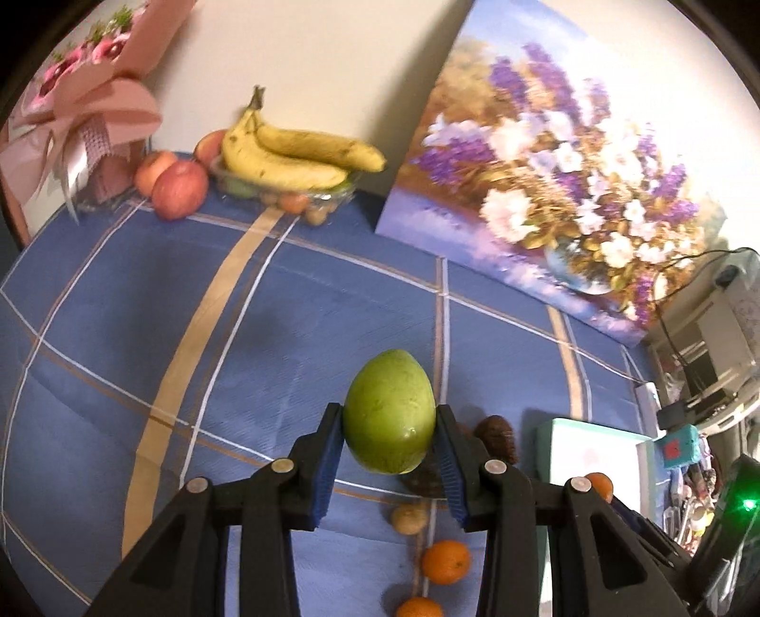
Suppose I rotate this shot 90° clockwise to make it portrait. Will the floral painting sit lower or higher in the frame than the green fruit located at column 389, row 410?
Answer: Lower
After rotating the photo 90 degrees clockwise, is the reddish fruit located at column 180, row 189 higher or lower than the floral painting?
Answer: Higher
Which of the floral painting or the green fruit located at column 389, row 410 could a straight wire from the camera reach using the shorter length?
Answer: The green fruit
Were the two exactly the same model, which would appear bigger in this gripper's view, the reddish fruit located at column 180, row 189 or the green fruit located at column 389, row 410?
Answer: The green fruit
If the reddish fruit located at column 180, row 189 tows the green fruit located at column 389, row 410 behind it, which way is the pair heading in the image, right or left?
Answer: Left
